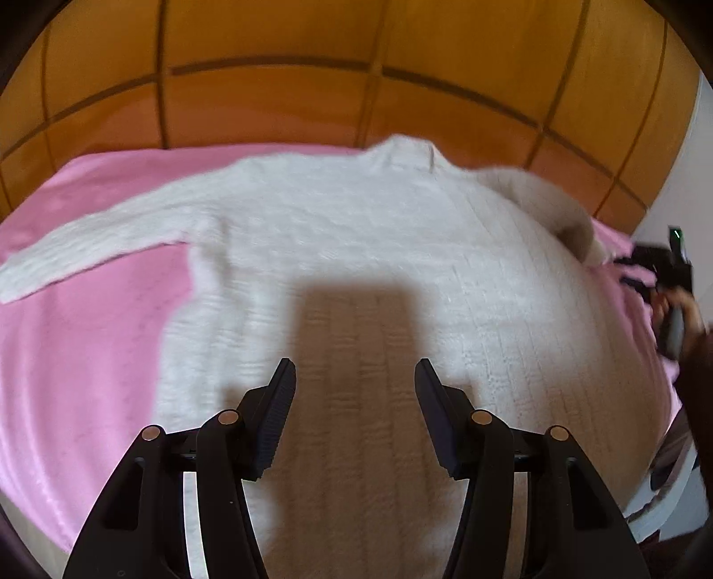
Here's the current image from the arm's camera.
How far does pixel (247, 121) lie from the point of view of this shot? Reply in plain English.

Pixel (247, 121) appears at a camera distance of 39.9 centimetres.

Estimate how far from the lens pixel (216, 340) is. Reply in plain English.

The range from the camera to pixel (216, 340) is 15.1 centimetres.

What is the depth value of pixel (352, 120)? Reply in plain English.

In this image, the depth of pixel (352, 120) is roughly 42.8 centimetres.

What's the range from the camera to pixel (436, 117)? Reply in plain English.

Along the camera's viewing axis, pixel (436, 117) is 42.8 centimetres out.

